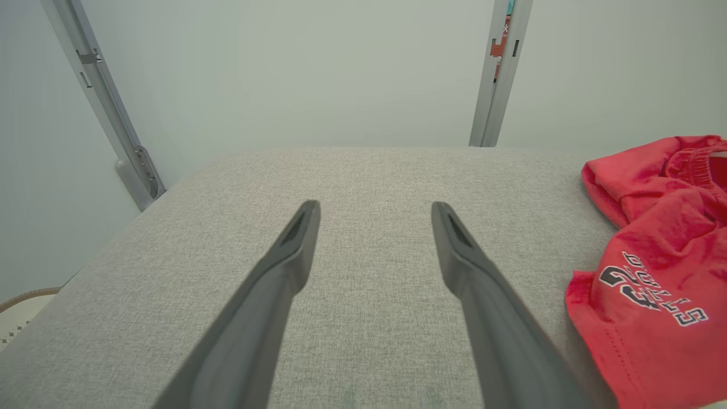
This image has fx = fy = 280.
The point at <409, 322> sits 197 mm from the camera.
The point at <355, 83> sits 689 mm from the camera.
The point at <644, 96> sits 651 mm from the camera.
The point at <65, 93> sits 570 mm from the camera.
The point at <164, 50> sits 671 mm from the camera.
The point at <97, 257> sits 279 mm from the camera.
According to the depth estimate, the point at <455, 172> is 363 mm from the camera.
